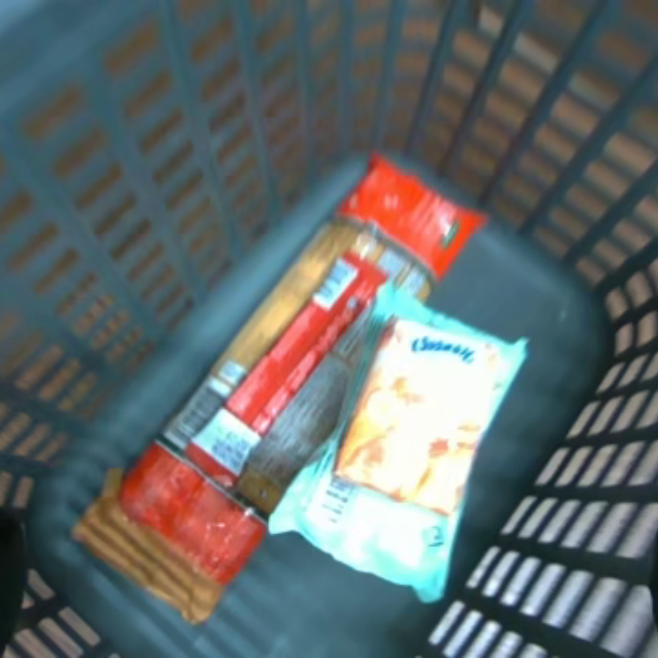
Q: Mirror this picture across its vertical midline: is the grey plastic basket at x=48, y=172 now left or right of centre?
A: Right.
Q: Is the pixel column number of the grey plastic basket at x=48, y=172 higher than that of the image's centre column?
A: No.
